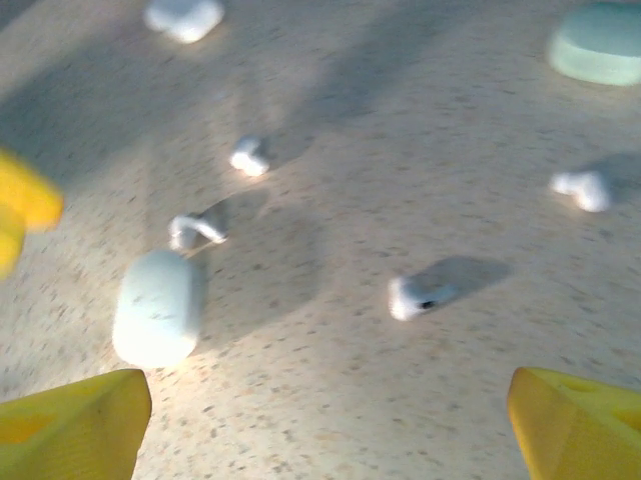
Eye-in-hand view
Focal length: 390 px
Operator: Camera directions only: what left/right, up/down and forward/back move takes the white case at pixel (154, 304) to the mint case at pixel (600, 45)? I need it in mm. Positive means right and up and forward. Answer in JSON.
Robot: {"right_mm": 234, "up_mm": 138, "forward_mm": 17}
Operator: Toward the earbuds at pixel (416, 295) in the image: is the mint case at pixel (600, 45) moved up or down? Answer in JSON.
Robot: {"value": "down"}
Operator: From the camera's perspective, does the earbuds at pixel (416, 295) sit right or left of the hand? Answer in JSON.
Robot: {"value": "right"}
